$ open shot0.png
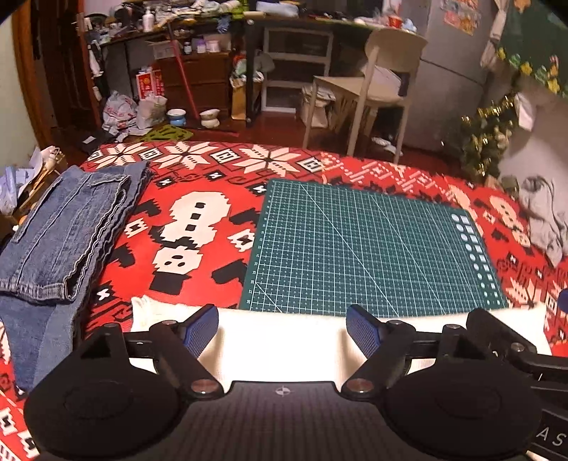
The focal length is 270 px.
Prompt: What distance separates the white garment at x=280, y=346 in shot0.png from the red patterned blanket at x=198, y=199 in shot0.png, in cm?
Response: Best guess: 20.0 cm.

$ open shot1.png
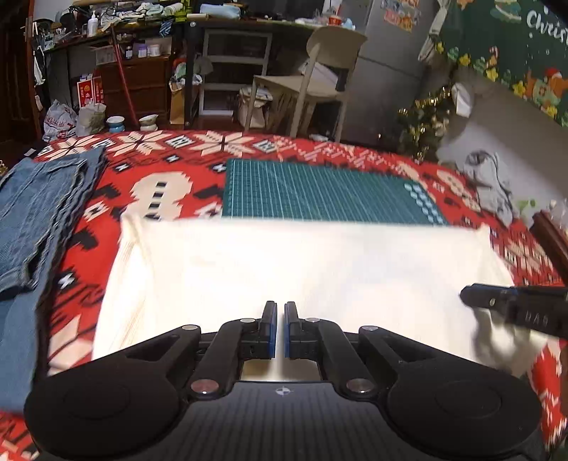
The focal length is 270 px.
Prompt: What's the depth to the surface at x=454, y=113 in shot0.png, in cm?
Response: The depth is 124.5 cm.

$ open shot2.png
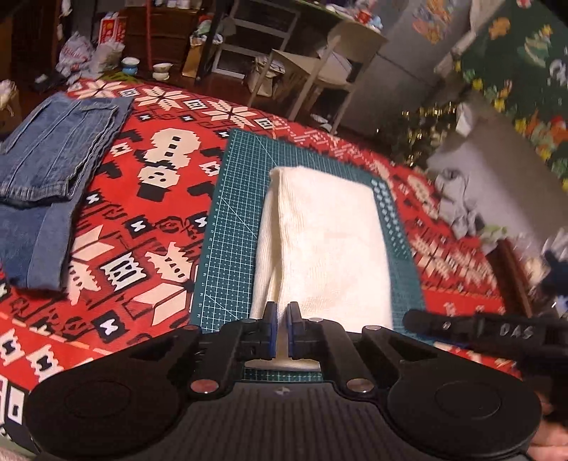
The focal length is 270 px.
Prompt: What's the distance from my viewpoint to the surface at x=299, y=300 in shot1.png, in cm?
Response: Approximately 17.7 cm.

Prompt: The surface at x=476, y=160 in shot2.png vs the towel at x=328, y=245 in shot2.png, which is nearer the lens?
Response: The towel at x=328, y=245 in shot2.png is nearer.

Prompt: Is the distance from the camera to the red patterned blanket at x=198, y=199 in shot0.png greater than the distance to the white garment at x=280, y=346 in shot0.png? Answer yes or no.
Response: Yes.

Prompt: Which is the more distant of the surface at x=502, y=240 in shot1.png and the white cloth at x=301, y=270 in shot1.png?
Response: I think the surface at x=502, y=240 in shot1.png.

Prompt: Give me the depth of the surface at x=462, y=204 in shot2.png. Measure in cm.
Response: Roughly 49.6 cm.

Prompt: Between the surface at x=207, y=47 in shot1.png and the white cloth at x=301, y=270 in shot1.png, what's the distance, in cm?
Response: approx 186.1 cm

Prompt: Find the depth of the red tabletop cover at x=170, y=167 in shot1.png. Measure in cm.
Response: I'd say 29.6 cm.

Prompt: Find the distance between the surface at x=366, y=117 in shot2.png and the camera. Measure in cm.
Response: I'd say 161.0 cm.

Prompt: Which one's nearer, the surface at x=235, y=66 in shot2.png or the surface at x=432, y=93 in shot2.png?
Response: The surface at x=432, y=93 in shot2.png is closest.

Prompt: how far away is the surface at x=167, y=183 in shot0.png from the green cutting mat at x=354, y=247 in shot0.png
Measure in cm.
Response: Approximately 24.9 cm.

